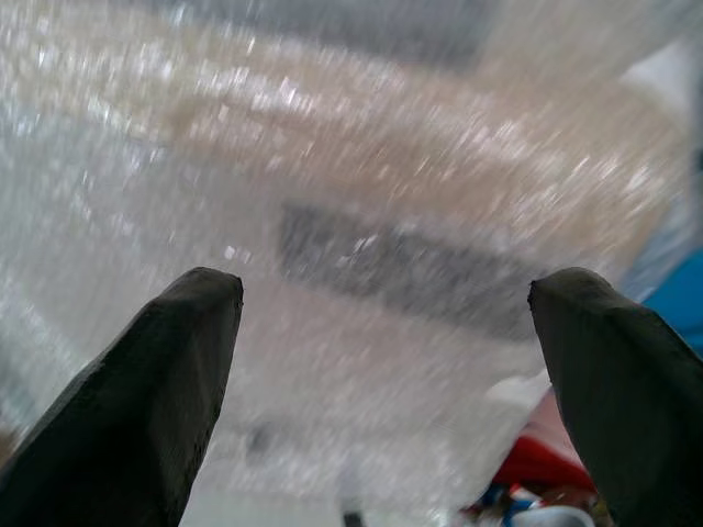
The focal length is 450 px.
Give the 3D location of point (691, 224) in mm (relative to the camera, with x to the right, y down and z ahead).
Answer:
(122, -12, 159)

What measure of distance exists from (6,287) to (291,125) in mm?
218

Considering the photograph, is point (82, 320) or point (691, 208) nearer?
point (691, 208)

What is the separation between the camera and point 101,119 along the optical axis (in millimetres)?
184

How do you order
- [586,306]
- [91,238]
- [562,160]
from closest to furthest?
[586,306]
[562,160]
[91,238]

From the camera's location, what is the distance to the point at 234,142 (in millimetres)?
175

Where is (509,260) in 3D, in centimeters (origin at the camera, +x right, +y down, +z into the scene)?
(6.2, 0.1, 17.6)

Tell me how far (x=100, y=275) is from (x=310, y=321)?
11.2cm

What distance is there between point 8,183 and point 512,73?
0.782ft

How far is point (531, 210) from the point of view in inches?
6.47

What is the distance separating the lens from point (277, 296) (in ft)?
0.68

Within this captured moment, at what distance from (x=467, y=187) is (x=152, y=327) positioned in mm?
126

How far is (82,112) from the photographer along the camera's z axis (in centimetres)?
18.5

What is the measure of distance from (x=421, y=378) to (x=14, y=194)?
22.2 centimetres

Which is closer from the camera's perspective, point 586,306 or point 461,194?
point 586,306

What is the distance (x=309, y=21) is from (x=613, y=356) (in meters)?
0.15

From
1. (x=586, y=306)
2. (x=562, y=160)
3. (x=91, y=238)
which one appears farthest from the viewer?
(x=91, y=238)

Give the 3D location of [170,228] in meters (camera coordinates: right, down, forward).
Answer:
(-0.082, -0.013, 0.201)

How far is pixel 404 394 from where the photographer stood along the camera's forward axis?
22.4 cm

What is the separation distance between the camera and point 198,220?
195 mm

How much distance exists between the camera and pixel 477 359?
0.670 feet

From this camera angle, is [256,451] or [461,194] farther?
[256,451]

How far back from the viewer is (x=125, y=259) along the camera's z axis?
217 mm
